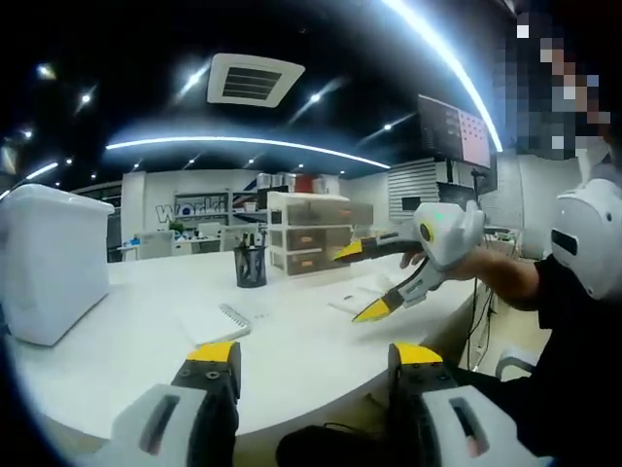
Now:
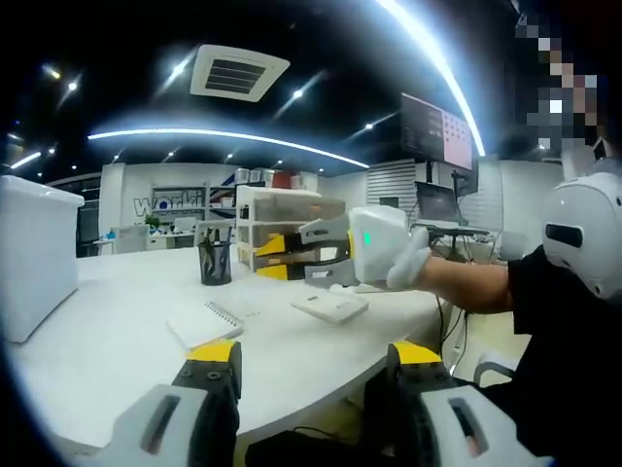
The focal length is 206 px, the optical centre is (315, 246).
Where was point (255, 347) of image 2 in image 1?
[299, 342]
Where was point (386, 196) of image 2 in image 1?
[408, 196]
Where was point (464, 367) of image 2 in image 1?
[486, 362]
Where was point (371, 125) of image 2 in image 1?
[390, 126]
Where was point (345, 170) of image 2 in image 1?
[366, 172]
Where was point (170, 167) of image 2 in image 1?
[191, 174]
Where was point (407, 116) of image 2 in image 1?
[425, 116]
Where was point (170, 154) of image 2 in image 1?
[191, 161]
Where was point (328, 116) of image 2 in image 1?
[346, 118]
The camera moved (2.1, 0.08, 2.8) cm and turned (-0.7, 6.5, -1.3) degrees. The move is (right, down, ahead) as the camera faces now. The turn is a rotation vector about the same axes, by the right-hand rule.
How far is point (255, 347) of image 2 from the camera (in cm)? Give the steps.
Same point in image 1: (299, 342)
Lens distortion: too large to triangulate
Depth ≈ 21.8 cm
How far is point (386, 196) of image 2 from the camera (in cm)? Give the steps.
Same point in image 1: (408, 196)
Lens distortion: too large to triangulate
Depth ≈ 507.8 cm
